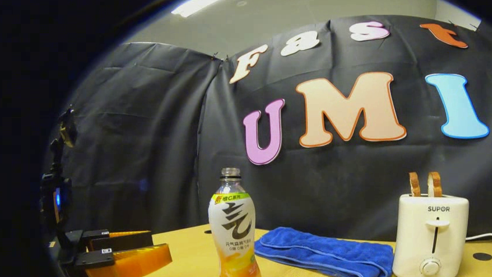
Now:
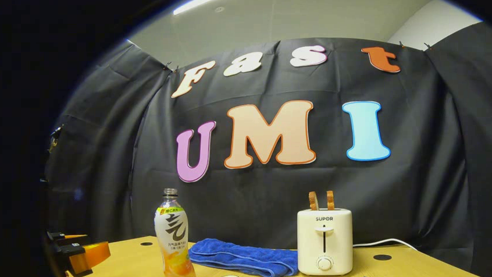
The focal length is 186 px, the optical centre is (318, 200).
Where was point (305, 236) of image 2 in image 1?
[409, 231]
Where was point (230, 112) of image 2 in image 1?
[299, 88]
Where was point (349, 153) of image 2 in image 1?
[444, 129]
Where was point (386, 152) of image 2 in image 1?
[484, 129]
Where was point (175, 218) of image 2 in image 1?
[236, 208]
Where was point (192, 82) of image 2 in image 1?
[248, 66]
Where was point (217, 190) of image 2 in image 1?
[292, 172]
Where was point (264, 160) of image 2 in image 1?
[346, 136]
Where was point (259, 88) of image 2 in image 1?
[326, 63]
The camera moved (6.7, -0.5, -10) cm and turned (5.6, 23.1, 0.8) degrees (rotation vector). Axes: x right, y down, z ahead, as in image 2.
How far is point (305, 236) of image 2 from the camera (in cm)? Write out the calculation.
Same point in image 1: (409, 231)
Lens distortion: too large to triangulate
Depth ≈ 43.1 cm
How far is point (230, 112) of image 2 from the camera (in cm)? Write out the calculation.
Same point in image 1: (299, 88)
Lens distortion: too large to triangulate
Depth ≈ 79.7 cm
